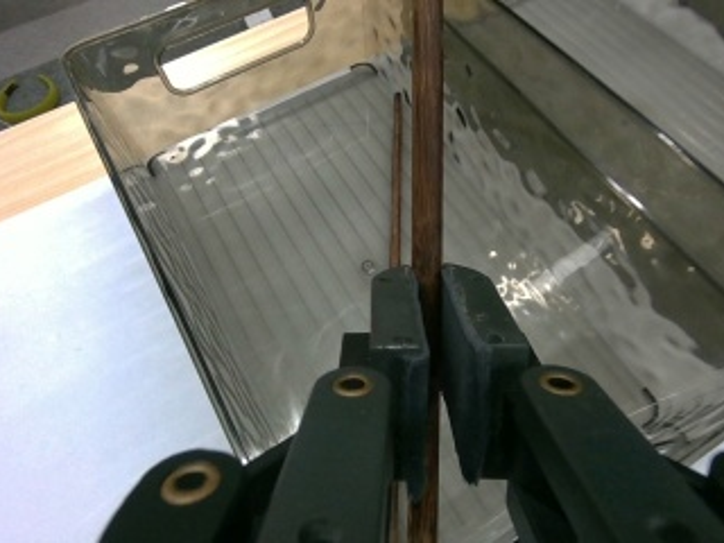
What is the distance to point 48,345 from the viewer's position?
241 millimetres

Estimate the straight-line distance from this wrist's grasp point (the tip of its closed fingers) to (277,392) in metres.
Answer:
0.127

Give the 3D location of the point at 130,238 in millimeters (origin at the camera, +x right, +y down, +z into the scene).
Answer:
(-122, -17, 266)

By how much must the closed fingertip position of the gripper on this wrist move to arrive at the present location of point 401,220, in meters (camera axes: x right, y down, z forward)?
(0.006, -0.034, 0.143)

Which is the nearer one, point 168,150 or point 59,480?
point 59,480

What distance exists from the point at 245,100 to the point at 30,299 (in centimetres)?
15.5

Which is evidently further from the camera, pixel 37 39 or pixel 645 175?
pixel 37 39

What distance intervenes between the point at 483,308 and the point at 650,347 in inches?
6.05

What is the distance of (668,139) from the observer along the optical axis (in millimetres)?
176

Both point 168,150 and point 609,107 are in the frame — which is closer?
point 609,107

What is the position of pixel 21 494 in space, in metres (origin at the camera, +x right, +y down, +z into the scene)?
(-0.141, 0.093, 0.211)

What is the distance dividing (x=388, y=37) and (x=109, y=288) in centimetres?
19.9

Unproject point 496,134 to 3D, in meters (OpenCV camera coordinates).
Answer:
(0.062, -0.062, 0.220)

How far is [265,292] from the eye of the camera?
0.794ft

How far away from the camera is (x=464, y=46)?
210mm

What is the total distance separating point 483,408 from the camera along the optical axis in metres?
0.074

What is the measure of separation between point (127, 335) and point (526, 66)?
22.6 cm

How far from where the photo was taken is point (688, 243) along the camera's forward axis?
0.626ft

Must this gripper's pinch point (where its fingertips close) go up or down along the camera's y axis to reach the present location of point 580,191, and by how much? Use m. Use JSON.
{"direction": "up", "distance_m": 0.039}

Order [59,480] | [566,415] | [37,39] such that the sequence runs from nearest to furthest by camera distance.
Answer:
[566,415]
[59,480]
[37,39]

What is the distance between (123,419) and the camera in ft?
0.726

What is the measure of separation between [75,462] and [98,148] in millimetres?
133

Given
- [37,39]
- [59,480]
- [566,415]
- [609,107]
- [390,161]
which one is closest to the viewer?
[566,415]

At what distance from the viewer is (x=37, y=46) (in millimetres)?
1371

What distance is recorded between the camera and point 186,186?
0.902 ft

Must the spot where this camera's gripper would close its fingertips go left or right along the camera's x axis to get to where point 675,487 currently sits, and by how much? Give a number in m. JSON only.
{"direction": "right", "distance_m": 0.017}

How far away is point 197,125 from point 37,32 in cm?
148.8
